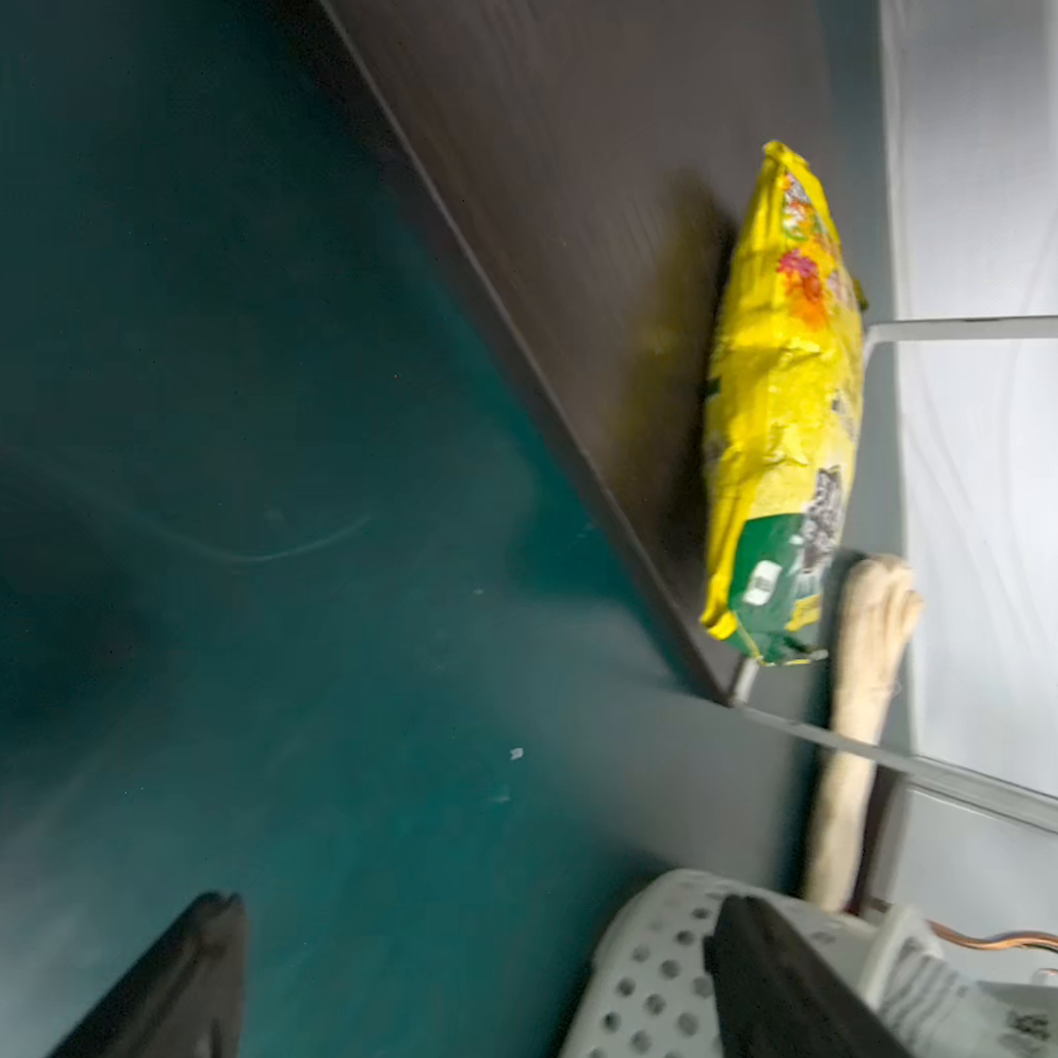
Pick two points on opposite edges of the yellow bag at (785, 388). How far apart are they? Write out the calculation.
Physical size ~ 14.6 cm
Edge pixels: (752, 656), (812, 175)
Apparent size = sqrt((812 - 752)**2 + (656 - 175)**2) = 485 px
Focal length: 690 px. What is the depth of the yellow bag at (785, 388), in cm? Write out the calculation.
Distance from the camera = focal length * physical size / apparent size = 690 * 14.6 / 485 = 20.8 cm
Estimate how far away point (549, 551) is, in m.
0.188
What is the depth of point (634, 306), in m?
0.191
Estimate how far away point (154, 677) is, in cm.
11.4
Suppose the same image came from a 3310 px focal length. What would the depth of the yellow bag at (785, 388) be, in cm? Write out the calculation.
Distance from the camera = focal length * physical size / apparent size = 3310 * 14.6 / 485 = 99.6 cm
